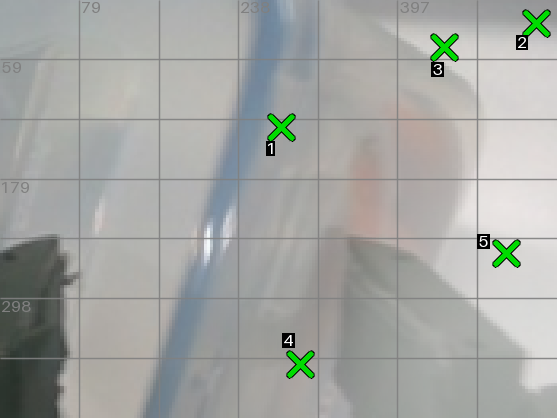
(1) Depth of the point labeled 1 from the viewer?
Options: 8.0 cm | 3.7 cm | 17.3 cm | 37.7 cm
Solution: 8.0 cm
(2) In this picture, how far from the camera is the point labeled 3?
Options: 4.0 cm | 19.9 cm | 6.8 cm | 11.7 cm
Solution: 19.9 cm
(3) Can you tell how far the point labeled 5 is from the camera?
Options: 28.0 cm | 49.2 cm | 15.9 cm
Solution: 15.9 cm
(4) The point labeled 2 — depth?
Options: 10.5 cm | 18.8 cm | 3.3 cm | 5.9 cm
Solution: 18.8 cm
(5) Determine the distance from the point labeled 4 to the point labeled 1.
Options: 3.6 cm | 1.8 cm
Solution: 3.6 cm
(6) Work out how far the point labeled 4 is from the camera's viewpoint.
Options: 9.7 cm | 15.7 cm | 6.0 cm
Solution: 9.7 cm
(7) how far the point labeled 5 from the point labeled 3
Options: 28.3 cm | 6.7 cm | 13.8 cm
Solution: 6.7 cm
